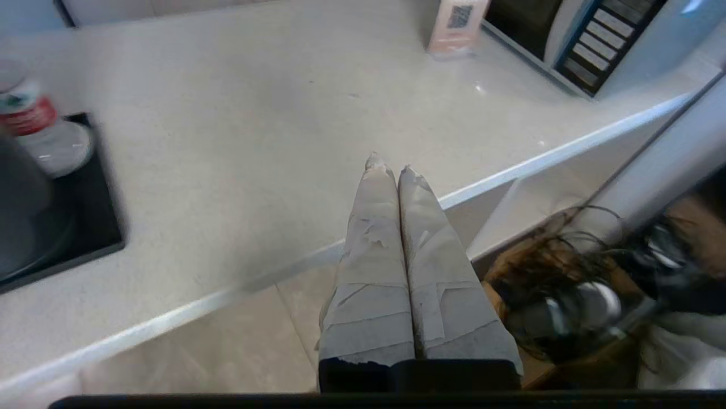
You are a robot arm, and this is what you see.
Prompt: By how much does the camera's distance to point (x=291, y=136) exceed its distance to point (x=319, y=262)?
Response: ~3.8 inches

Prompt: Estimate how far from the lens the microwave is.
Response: ~28.1 inches

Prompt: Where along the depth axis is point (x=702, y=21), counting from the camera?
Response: ~28.6 inches

